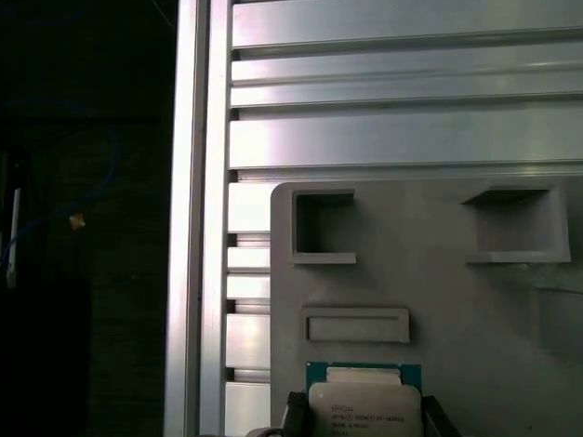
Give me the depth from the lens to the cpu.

Estimated at 11.5 cm.

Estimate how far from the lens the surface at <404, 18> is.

Roughly 21.9 cm.

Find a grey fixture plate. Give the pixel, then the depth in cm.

<461, 303>, 19.6 cm

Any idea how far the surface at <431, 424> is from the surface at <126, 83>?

Roughly 118.6 cm.

